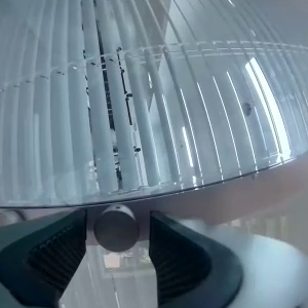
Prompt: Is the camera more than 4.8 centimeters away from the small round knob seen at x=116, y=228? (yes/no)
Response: yes

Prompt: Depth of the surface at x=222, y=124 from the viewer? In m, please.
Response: around 0.147 meters

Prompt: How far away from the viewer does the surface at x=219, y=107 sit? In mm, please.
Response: around 151 millimeters

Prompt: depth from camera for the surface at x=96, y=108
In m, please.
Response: around 0.135 meters

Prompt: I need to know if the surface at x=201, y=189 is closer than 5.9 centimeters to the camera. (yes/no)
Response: no

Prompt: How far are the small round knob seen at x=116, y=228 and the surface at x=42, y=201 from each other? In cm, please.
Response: around 7.3 centimeters

